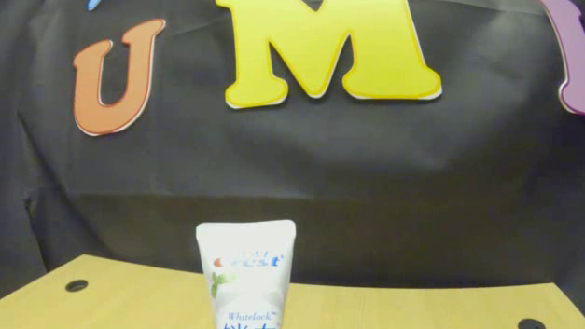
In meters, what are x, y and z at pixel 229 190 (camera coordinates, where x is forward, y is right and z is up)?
(0.490, -0.105, -0.048)

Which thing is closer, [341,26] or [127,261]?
[341,26]

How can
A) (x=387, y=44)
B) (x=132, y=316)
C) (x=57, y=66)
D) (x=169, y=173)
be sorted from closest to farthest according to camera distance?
1. (x=132, y=316)
2. (x=387, y=44)
3. (x=169, y=173)
4. (x=57, y=66)

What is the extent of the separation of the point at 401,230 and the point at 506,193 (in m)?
0.199

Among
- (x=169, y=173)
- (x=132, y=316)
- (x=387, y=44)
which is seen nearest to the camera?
(x=132, y=316)

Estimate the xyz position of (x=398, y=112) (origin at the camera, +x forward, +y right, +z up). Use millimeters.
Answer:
(442, 164, 97)

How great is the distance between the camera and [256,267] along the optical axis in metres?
0.126

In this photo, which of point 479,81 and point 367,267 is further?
point 367,267

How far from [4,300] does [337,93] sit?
0.774 meters

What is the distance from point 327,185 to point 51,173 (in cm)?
67.4

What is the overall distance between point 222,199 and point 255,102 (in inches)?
7.63

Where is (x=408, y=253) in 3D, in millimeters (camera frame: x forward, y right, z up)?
(456, 197, -157)

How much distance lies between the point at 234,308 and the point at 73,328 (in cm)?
40.5

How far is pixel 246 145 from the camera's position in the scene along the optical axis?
0.488m

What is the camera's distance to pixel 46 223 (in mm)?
614

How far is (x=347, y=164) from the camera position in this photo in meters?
0.461

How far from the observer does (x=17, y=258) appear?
1.785 feet

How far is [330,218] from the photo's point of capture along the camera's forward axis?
18.61 inches

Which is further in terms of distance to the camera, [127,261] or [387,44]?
[127,261]

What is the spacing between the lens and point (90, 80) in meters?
0.560

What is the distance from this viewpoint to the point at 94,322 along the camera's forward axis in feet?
1.045

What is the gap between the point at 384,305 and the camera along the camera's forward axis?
39.8 centimetres

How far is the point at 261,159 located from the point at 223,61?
208 millimetres
